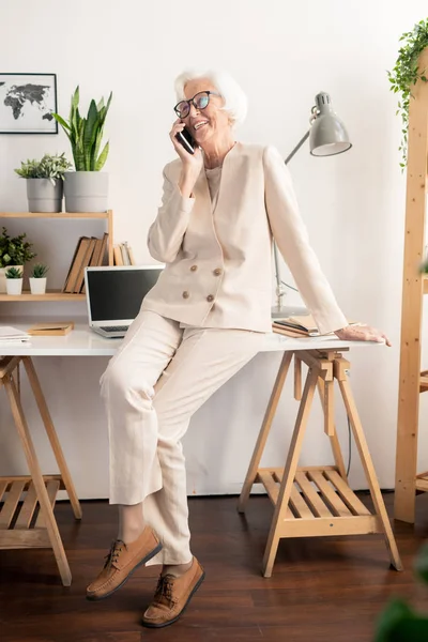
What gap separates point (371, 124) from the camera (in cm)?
292

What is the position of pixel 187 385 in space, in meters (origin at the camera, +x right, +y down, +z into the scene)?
(-0.08, 0.19, 2.11)

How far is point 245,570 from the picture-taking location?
7.76 feet

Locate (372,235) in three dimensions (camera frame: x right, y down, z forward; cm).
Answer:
(66, -35, 298)

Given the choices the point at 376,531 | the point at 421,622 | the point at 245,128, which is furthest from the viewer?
the point at 245,128

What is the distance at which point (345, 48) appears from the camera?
2.88m

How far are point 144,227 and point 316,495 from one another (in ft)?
4.08

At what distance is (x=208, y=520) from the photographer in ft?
9.16

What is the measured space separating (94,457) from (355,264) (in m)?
1.36

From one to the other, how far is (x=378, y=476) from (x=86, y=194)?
1.72 metres

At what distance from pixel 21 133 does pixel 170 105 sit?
59 cm

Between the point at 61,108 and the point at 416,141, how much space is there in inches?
53.8

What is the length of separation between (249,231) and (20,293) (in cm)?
99

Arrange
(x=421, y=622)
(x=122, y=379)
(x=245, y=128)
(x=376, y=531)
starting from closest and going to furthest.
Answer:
(x=421, y=622) → (x=122, y=379) → (x=376, y=531) → (x=245, y=128)

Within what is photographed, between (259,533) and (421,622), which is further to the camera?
(259,533)

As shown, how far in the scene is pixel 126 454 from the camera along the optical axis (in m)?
1.99

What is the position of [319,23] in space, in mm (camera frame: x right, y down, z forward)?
(419, -1186, 2857)

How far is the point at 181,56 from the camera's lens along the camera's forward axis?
2820mm

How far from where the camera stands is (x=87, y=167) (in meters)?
2.66

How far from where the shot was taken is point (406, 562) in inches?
95.7

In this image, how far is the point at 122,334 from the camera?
2488 millimetres

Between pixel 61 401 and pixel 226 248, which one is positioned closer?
pixel 226 248

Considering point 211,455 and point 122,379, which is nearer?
point 122,379
